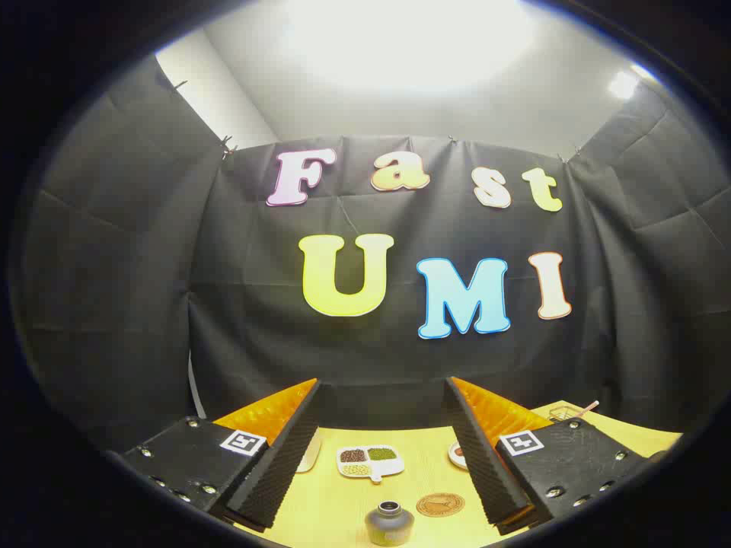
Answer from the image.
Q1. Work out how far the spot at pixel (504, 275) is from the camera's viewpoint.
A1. 29.9 inches.

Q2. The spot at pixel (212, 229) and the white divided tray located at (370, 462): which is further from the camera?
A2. The spot at pixel (212, 229).

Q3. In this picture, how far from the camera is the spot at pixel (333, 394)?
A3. 26.7 inches.

